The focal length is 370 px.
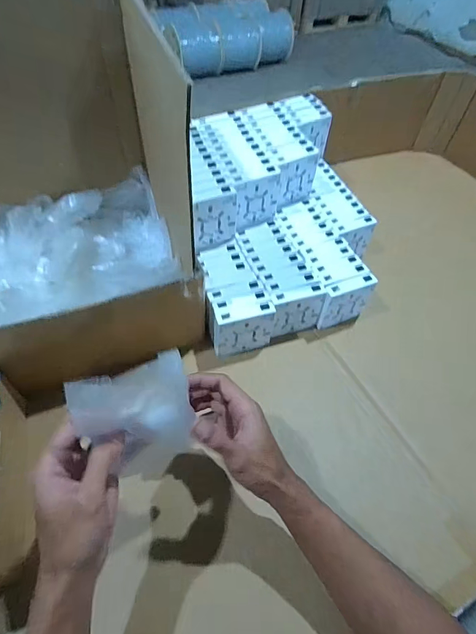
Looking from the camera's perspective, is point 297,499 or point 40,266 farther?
point 40,266

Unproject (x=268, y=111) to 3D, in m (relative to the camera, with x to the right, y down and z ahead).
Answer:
(0.056, -0.379, 0.685)

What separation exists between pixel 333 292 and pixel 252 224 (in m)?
0.186

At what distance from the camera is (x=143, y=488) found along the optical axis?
1.487 ft

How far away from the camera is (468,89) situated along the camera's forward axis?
2.766ft

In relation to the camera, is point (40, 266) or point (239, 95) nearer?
point (40, 266)

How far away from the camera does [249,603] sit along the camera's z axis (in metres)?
0.396

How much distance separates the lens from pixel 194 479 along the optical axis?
46.0 centimetres

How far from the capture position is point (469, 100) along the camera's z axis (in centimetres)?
86.3

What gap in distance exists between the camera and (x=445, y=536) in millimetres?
435

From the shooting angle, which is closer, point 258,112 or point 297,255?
point 297,255

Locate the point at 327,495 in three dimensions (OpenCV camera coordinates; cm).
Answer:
(11.2, 22.5, 46.8)

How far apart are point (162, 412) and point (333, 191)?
21.59 inches

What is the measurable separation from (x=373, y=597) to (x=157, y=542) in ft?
0.755

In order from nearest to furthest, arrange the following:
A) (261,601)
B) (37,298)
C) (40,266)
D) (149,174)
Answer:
(261,601), (37,298), (40,266), (149,174)

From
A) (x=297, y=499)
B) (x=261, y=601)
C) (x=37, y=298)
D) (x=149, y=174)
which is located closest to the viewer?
(x=297, y=499)

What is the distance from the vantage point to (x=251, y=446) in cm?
35.4

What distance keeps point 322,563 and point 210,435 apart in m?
0.171

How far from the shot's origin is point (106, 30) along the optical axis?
484mm

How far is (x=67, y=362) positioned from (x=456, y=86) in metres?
0.992

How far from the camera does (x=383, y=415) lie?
53.1 centimetres

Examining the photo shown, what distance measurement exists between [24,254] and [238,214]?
339 millimetres

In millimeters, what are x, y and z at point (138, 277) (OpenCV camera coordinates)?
(-135, -54, 503)
